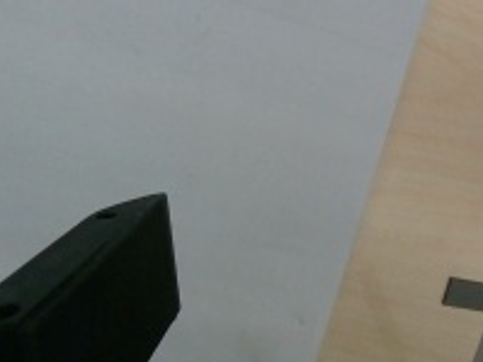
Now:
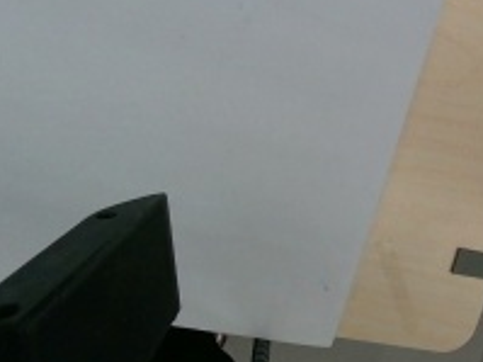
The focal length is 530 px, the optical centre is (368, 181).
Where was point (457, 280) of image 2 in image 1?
[450, 312]
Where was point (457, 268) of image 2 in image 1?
[449, 299]
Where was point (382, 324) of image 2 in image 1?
[367, 359]
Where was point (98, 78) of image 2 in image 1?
[45, 96]
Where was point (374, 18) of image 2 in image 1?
[349, 27]
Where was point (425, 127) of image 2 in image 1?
[411, 146]
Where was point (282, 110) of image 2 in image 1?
[248, 129]
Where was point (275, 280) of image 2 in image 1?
[244, 313]
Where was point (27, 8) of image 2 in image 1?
out of view
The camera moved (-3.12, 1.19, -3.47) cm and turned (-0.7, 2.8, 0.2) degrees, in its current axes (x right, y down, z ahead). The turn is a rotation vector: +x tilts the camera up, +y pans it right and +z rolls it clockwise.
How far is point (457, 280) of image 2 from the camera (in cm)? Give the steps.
Match in image 1: (450, 312)
Lens distortion: small
Corrected for the turn = (450, 312) rotated by (0.7, -2.8, -0.2) degrees = (424, 304)
Shift in x = 424 - 457 = -33 px
Pixels from centre = 424 - 368 = 56 px
Depth = (focal length × move right - pixels from centre × move ahead) / shift = (530 × (-3.12) - 56 × (-3.47)) / (-33) = (-1653.6 - (-194.32)) / (-33) = -1459.28 / (-33) = 44.2 cm
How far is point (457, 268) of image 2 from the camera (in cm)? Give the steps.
Match in image 1: (449, 299)
Lens distortion: small
Corrected for the turn = (449, 299) rotated by (0.7, -2.8, -0.2) degrees = (423, 291)
Shift in x = 423 - 457 = -34 px
Pixels from centre = 423 - 368 = 55 px
Depth = (focal length × move right - pixels from centre × move ahead) / shift = (530 × (-3.12) - 55 × (-3.47)) / (-34) = (-1653.6 - (-190.85)) / (-34) = -1462.75 / (-34) = 43.0 cm
